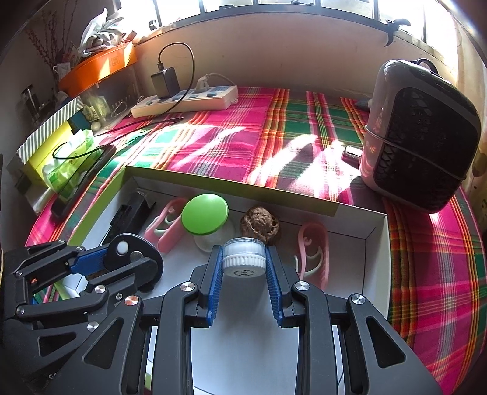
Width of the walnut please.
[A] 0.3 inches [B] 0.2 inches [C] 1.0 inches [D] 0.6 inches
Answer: C
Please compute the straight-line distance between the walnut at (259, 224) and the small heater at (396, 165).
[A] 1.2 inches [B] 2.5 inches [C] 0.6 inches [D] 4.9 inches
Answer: D
